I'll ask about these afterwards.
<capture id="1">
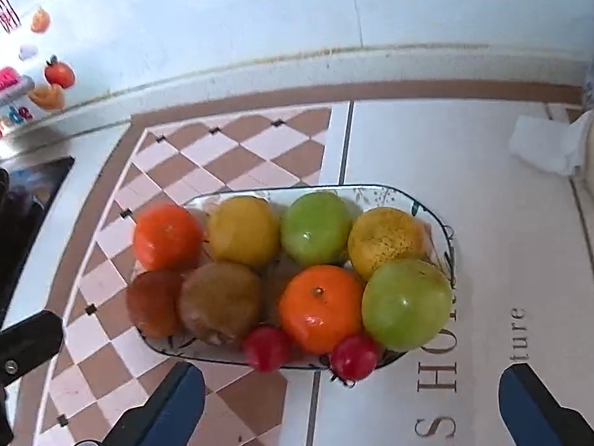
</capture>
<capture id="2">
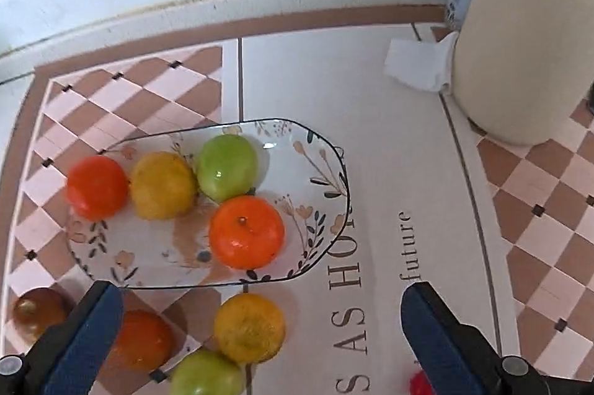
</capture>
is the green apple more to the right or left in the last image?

left

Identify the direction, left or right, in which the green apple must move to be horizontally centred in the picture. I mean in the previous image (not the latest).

left

